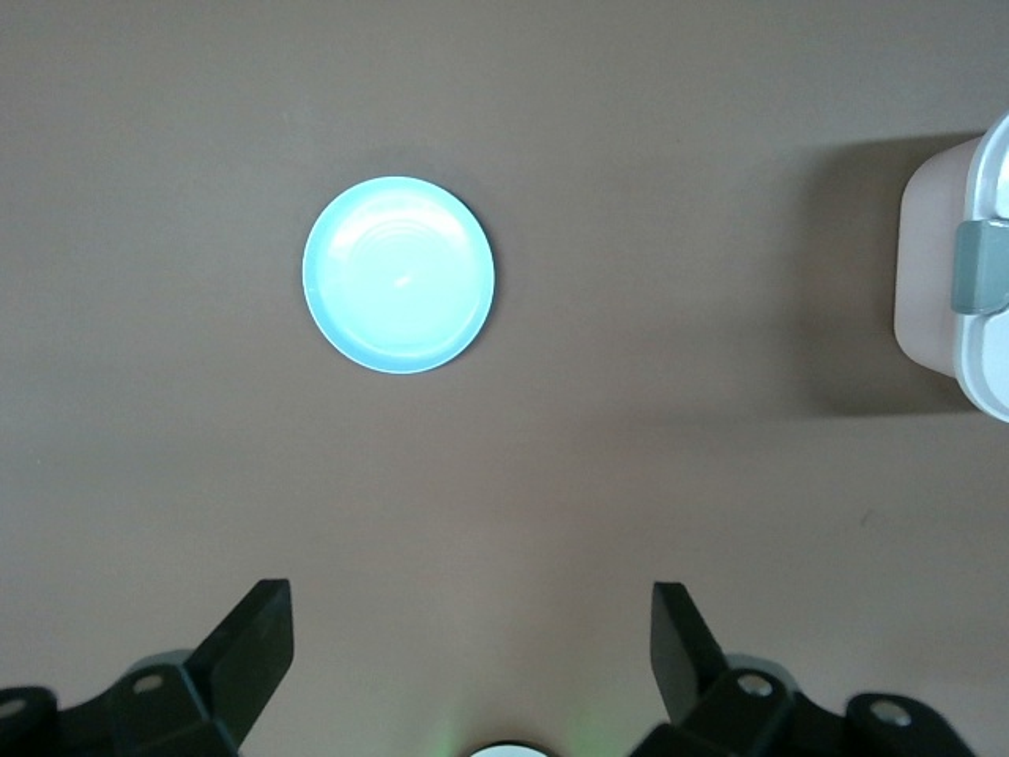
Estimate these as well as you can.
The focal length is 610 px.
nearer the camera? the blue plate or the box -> the box
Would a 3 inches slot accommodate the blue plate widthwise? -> no
